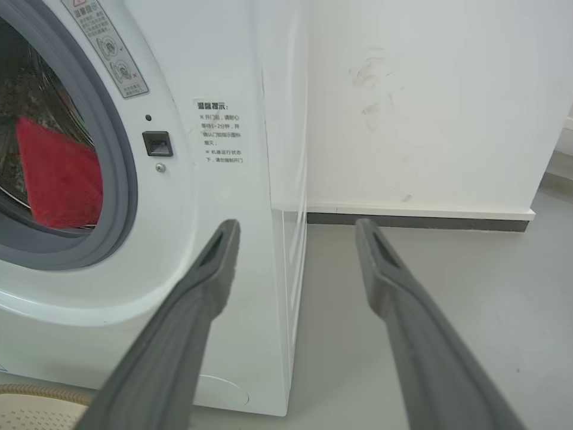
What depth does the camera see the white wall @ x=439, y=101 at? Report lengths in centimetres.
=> 71.5
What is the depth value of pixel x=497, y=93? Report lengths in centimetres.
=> 68.3
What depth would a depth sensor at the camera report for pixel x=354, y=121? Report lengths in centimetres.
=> 77.8
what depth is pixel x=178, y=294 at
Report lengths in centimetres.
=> 8.1
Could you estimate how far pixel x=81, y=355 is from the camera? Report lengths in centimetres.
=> 45.4
